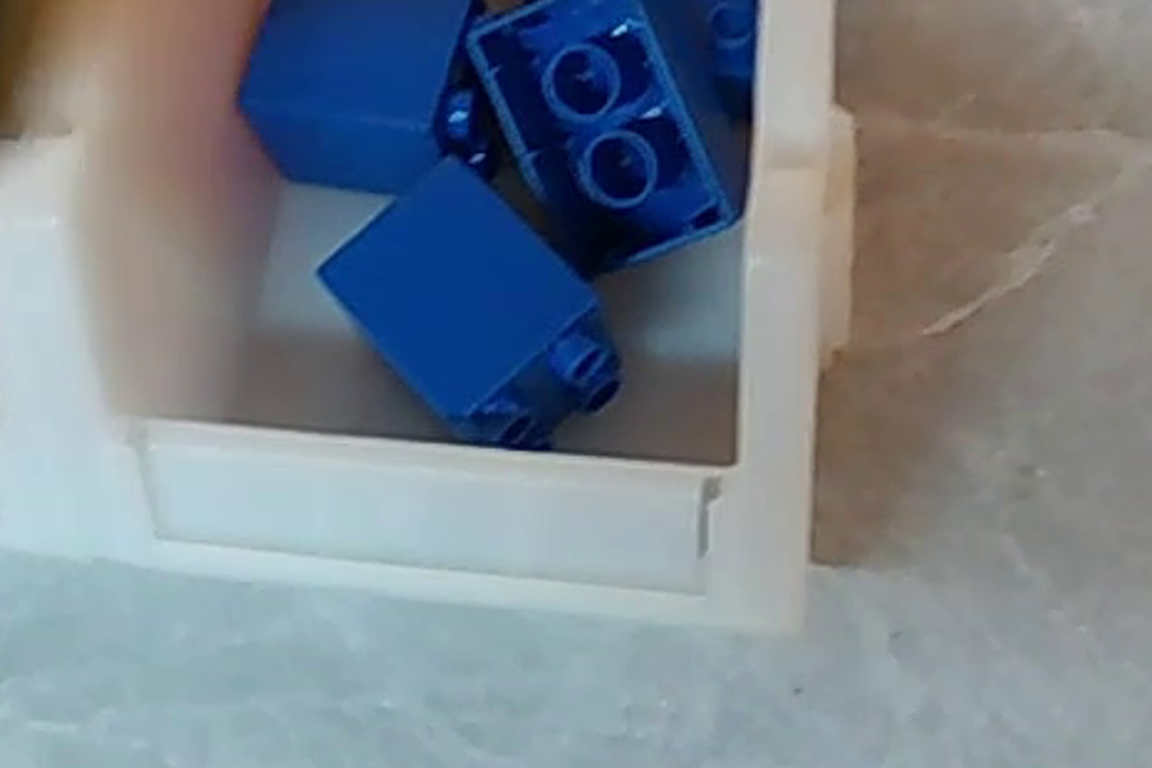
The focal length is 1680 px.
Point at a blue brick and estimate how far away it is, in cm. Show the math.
Pixel: (484, 323)
Edges: (378, 215), (576, 413)
Apparent size = √((576 - 378)² + (413 - 215)²) = 280 px
Actual size ≈ 4.7 cm
Depth = focal length · actual size / apparent size = 1680 · 4.7 / 280 = 28.2 cm
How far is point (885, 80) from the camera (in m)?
0.317
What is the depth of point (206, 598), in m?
0.295
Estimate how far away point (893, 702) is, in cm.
26.8
